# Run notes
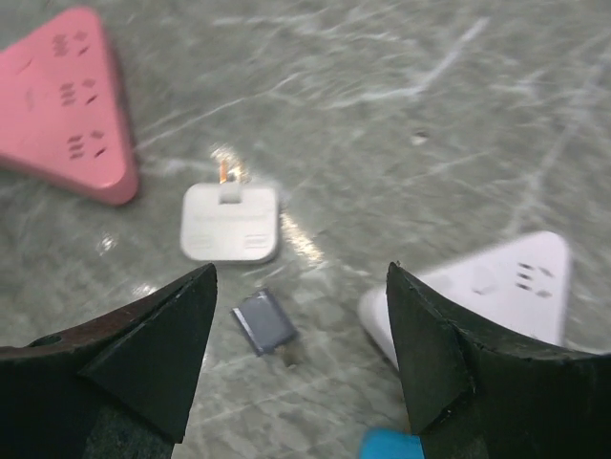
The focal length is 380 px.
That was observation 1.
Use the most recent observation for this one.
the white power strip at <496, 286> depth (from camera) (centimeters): 21.9
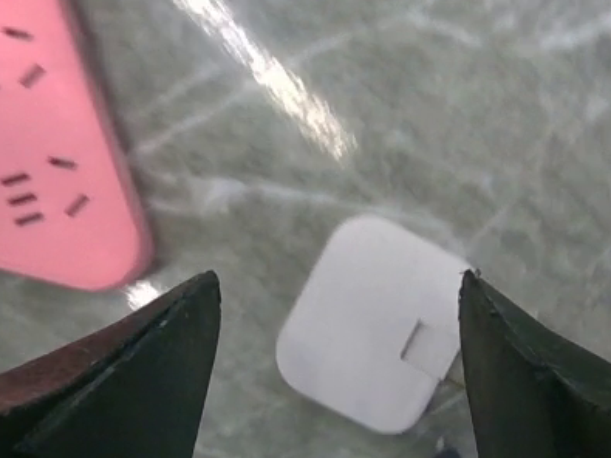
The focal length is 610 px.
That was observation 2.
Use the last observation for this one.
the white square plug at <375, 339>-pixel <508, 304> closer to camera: pixel <508, 304>
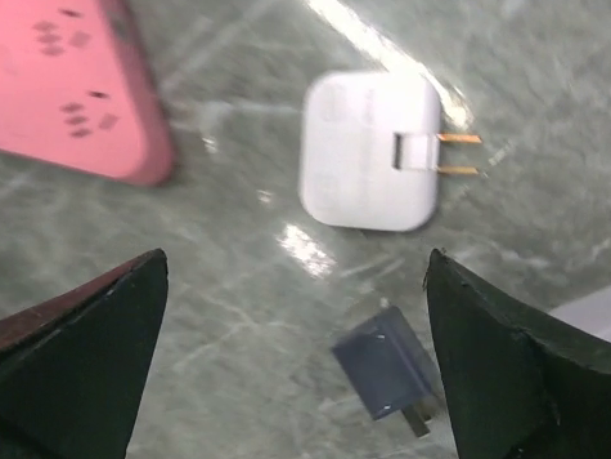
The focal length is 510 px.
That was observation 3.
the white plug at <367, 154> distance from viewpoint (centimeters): 20.8
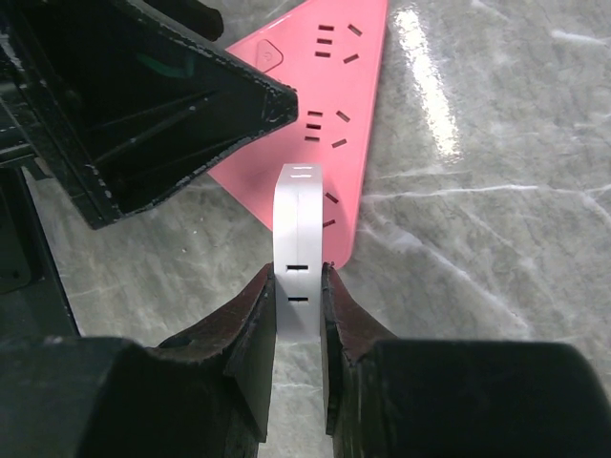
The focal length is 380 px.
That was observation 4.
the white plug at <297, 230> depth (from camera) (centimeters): 12.3
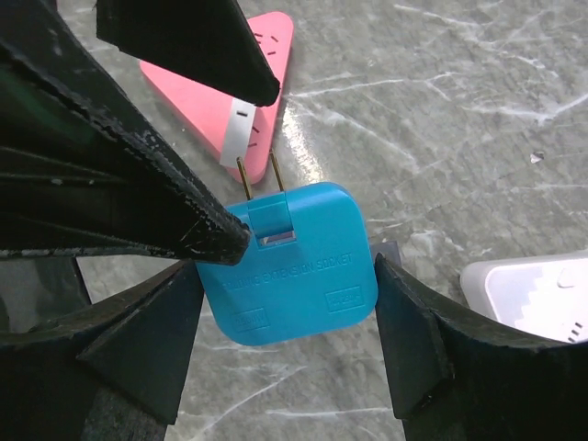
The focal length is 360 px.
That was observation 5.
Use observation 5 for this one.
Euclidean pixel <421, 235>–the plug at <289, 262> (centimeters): 21.4
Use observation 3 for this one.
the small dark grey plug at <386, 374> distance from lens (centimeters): 19.9
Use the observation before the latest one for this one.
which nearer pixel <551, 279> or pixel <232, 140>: pixel <232, 140>
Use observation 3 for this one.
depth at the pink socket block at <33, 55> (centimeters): 23.3
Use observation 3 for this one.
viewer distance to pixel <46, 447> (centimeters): 8.7
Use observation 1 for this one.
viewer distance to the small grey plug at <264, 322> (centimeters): 22.6
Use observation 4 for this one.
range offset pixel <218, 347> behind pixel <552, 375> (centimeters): 3.6
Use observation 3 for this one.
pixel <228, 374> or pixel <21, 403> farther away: pixel <228, 374>
